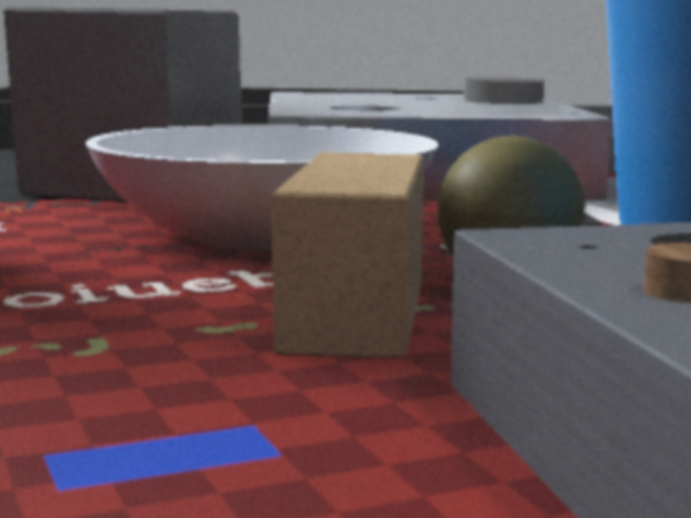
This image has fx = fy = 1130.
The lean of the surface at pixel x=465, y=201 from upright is 13°.
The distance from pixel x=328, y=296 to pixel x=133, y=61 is 23.3 cm.
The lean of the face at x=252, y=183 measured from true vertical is 27°.
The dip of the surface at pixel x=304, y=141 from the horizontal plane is 65°.
